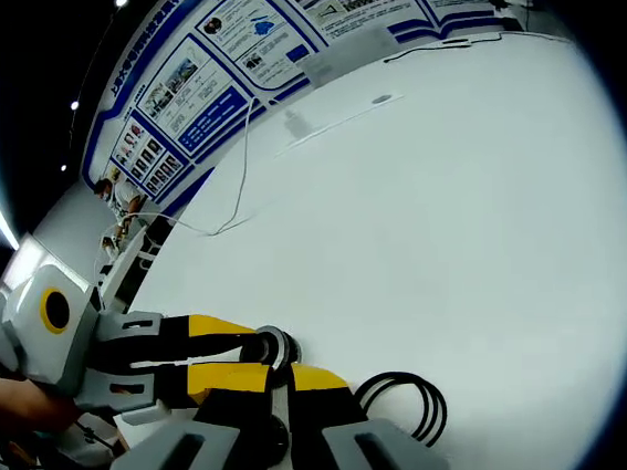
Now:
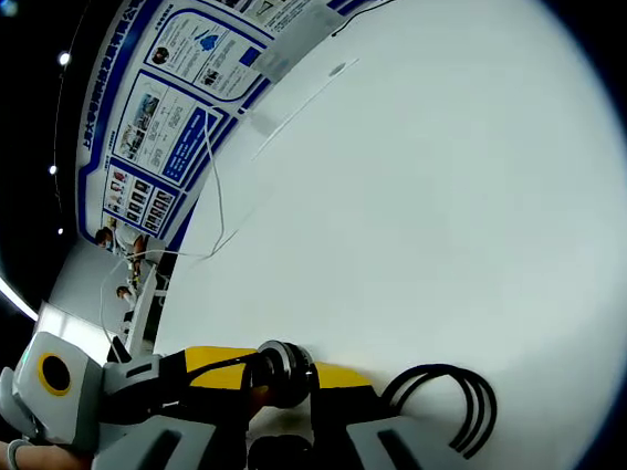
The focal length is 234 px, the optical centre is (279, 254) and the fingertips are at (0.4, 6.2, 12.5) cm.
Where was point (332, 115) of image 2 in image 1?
[367, 143]
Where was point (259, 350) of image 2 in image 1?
[257, 331]
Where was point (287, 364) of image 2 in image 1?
[282, 349]
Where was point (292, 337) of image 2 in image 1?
[284, 325]
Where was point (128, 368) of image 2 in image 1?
[126, 320]
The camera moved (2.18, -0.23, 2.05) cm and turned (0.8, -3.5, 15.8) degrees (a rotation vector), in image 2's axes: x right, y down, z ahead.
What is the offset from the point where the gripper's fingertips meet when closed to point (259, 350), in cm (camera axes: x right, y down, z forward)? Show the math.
Same point in image 1: (257, 331)
Lens distortion: small
Corrected for the turn = (257, 331) rotated by (-0.8, 3.5, -15.8) degrees = (293, 336)
Parallax in x = 293 − 259 = 34 px
Pixels from centre = 293 − 279 = 14 px
Depth = (focal length × move right − pixels from centre × move ahead) / parallax = (234 × 2.18 − 14 × 2.05) / 34 = (510.12 − 28.7) / 34 = 481.42 / 34 = 14.2 cm
Right of the camera ≈ -1.3 cm
Down from the camera ≈ 6.1 cm
Offset = (right, down, depth) − fingertips = (-1.3, 6.1, 14.2) − (0.4, 6.2, 12.5) = (-1.7, -0.1, 1.7) cm
Is that point where the fingertips would close? no
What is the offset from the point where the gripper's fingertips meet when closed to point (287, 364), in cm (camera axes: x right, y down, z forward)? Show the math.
Same point in image 1: (282, 349)
Lens distortion: small
Corrected for the turn = (282, 349) rotated by (-0.8, 3.5, -15.8) degrees = (323, 347)
Parallax in x = 323 − 287 = 36 px
Pixels from centre = 323 − 279 = 44 px
Depth = (focal length × move right − pixels from centre × move ahead) / parallax = (234 × 2.18 − 44 × 2.05) / 36 = (510.12 − 90.2) / 36 = 419.92 / 36 = 11.7 cm
Right of the camera ≈ 0.4 cm
Down from the camera ≈ 5.9 cm
Offset = (right, down, depth) − fingertips = (0.4, 5.9, 11.7) − (0.4, 6.2, 12.5) = (0.0, -0.3, -0.8) cm
Is that point where the fingertips would close? yes
